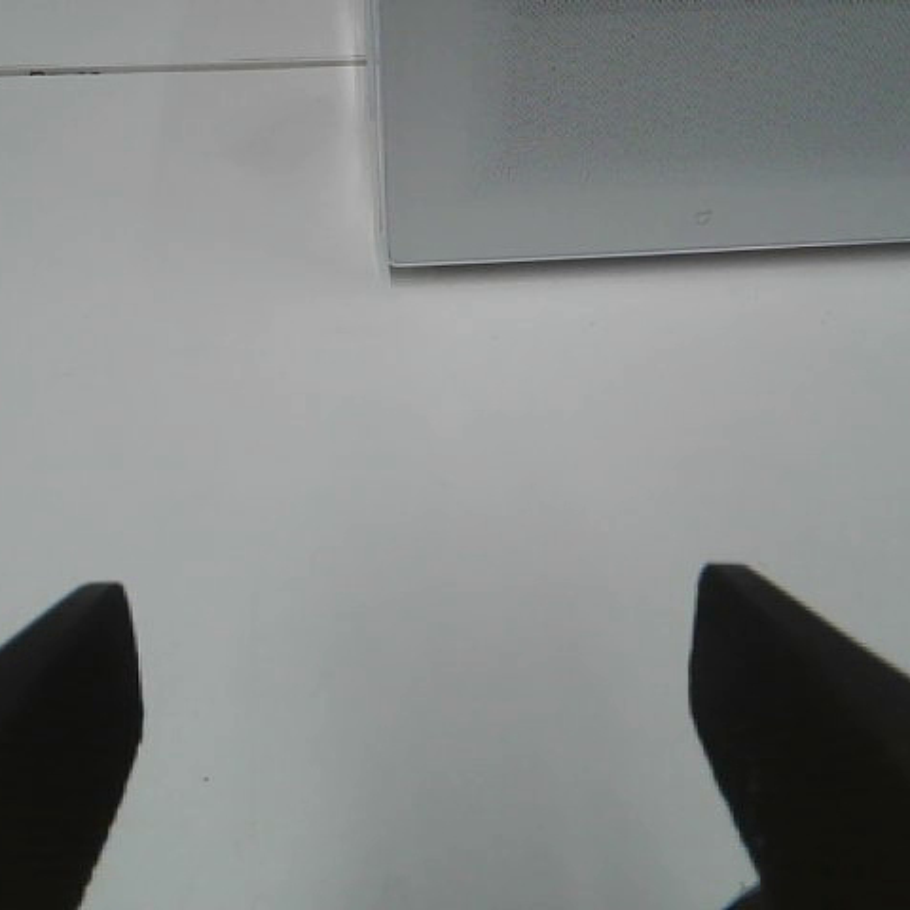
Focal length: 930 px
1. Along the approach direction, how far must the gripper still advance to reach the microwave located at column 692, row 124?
Roughly 38.9 centimetres
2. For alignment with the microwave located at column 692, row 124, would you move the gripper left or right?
Right
